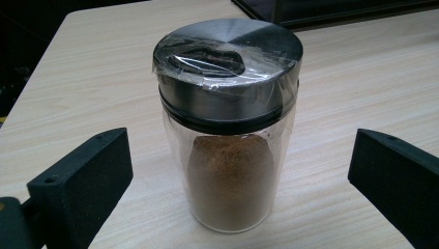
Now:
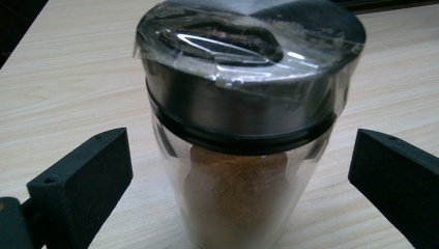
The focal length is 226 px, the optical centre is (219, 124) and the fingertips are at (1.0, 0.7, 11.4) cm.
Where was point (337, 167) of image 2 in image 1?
[319, 159]
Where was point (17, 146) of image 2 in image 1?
[46, 148]
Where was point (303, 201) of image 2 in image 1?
[289, 188]
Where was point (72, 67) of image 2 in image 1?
[89, 80]
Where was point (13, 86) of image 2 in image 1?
[38, 98]
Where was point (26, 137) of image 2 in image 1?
[53, 141]
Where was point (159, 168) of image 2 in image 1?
[167, 163]
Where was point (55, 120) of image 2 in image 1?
[76, 126]
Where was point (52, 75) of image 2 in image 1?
[71, 87]
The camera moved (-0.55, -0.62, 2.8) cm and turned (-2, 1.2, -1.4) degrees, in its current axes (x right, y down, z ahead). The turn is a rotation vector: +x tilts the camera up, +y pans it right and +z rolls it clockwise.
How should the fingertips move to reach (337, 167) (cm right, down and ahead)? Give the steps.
Same point in image 1: (319, 159)
Lens distortion: small
Corrected for the turn = (319, 159) rotated by (2, -1.2, 1.4) degrees = (312, 153)
Disparity in x = 312 - 337 = -25 px
Pixels from centre = 312 - 219 = 93 px
Depth = (focal length * move right - pixels from centre * move ahead) / disparity = (226 * (-0.55) - 93 * 2.8) / (-25) = (-124.3 - 260.4) / (-25) = -384.7 / (-25) = 15.4 cm
Right of the camera = (x - centre x) * depth / focal length = (337 - 219) * 15.4 / 226 = 8.0 cm
Down from the camera = (y - centre y) * depth / focal length = (167 - 124) * 15.4 / 226 = 2.9 cm
Offset = (right, down, depth) - fingertips = (8.0, 2.9, 15.4) - (1.0, 0.7, 11.4) = (7.0, 2.2, 4.0) cm
Would closing now pinch that exact spot? no
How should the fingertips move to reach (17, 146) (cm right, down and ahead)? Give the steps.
Same point in image 1: (46, 148)
Lens distortion: small
Corrected for the turn = (46, 148) rotated by (2, -1.2, 1.4) degrees = (38, 136)
Disparity in x = 38 - 17 = 21 px
Pixels from centre = 38 - 219 = -181 px
Depth = (focal length * move right - pixels from centre * move ahead) / disparity = (226 * (-0.55) - (-181) * 2.8) / 21 = (-124.3 - (-506.8)) / 21 = 382.5 / 21 = 18.2 cm
Right of the camera: about -16.5 cm
Down from the camera: about 1.8 cm
Offset = (right, down, depth) - fingertips = (-16.5, 1.8, 18.2) - (1.0, 0.7, 11.4) = (-17.5, 1.1, 6.8) cm
Would closing now pinch that exact spot? no
